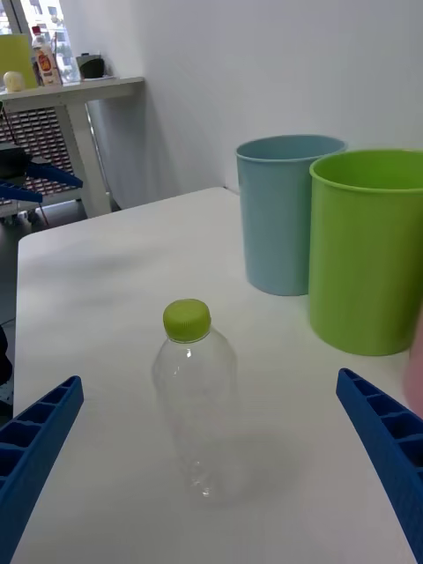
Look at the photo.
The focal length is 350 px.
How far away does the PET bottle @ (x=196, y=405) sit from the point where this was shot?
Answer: Relative to the camera, the PET bottle @ (x=196, y=405) sits at a depth of 24.1 cm.
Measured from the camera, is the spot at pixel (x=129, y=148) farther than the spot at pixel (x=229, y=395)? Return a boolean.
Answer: true
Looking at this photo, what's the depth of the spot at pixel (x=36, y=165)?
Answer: Seen from the camera, the spot at pixel (x=36, y=165) lies at a depth of 55.0 cm.
